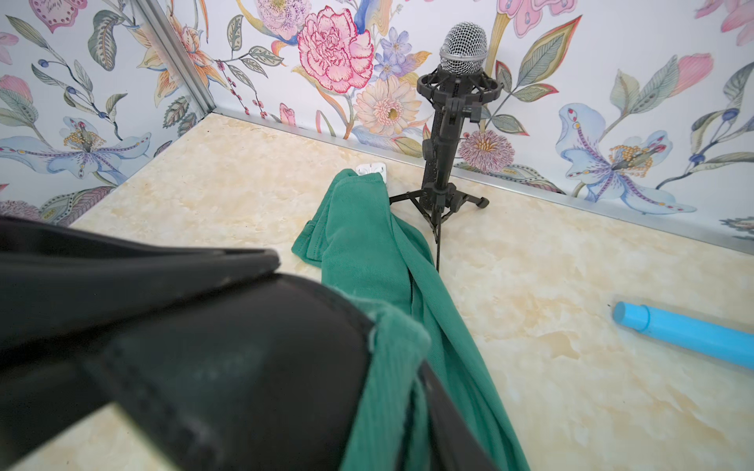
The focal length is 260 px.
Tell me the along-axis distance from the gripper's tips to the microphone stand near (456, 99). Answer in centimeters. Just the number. 21.7
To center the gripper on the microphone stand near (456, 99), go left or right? right
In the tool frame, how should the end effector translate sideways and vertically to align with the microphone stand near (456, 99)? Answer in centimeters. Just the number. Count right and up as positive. (8.3, 7.6)
